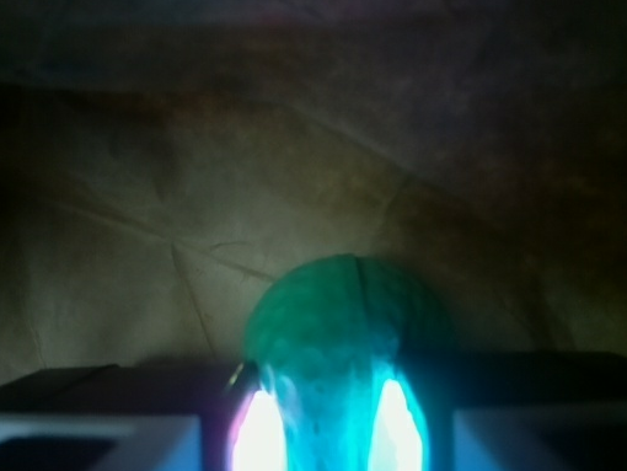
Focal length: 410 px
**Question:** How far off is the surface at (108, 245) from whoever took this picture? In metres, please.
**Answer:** 0.079 m

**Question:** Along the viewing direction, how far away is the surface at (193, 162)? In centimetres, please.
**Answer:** 7.6 cm

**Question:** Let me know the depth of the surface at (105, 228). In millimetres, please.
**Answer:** 79 mm

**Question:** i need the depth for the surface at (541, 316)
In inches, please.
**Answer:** 2.9 in

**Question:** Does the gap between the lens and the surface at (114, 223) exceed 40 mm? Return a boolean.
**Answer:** true

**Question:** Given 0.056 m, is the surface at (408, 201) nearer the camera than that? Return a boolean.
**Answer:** false

